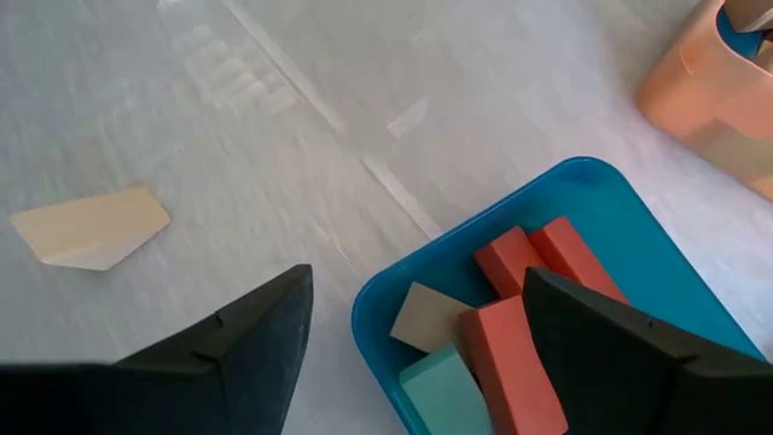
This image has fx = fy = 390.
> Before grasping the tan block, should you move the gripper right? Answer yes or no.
no
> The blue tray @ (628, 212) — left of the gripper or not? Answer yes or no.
no
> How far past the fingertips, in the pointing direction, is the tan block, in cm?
around 7.9 cm
